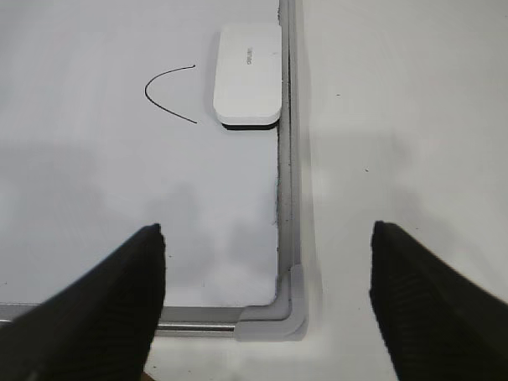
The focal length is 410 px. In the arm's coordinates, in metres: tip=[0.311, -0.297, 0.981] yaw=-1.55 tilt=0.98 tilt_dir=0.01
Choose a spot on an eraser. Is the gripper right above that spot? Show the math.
Eraser: at (246, 76)
Going straight down, the gripper lands at: (260, 348)
Error right in the image ≈ -0.010 m
Error up in the image ≈ 0.229 m
Image right, in the arm's axes = (cos(yaw), sin(yaw)) = (cos(-1.55), sin(-1.55)) = (0.021, -1.000)
Image up, in the arm's axes = (-sin(yaw), cos(yaw)) = (1.000, 0.021)
Move = error right × image right + error up × image up = -0.010 × (0.021, -1.000) + 0.229 × (1.000, 0.021) = (0.229, 0.015) m
Goal = tip + move = (0.311, -0.297) + (0.229, 0.015) = (0.540, -0.282) m
Length of the move = √(0.229² + 0.015²) = 0.229 m
Lined up (within 0.02 m)? 0.229 ≥ 0.02, so no
